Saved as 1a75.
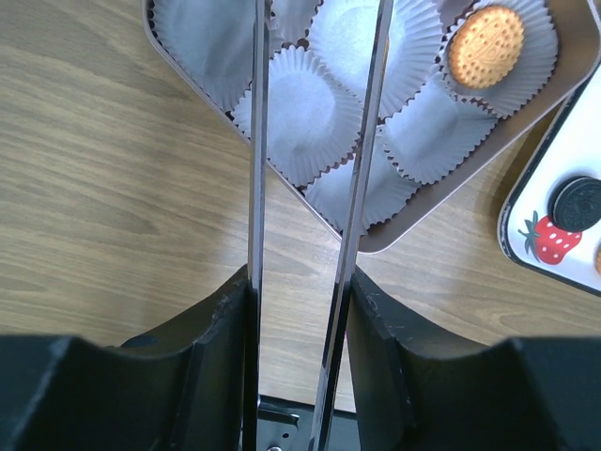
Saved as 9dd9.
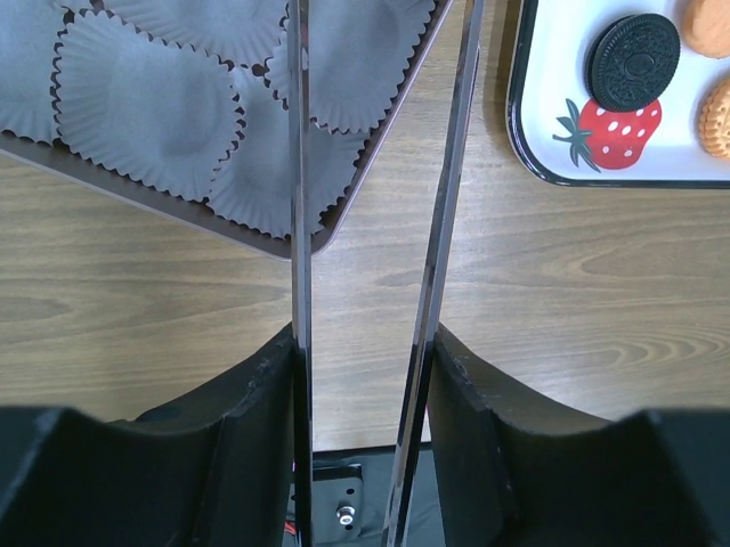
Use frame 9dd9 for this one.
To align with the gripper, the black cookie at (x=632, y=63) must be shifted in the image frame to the left.
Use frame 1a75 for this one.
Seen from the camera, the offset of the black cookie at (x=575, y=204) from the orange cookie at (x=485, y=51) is 10 cm to the right, 9 cm down and 6 cm forward.
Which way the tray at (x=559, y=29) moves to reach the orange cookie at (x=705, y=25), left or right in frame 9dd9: right.
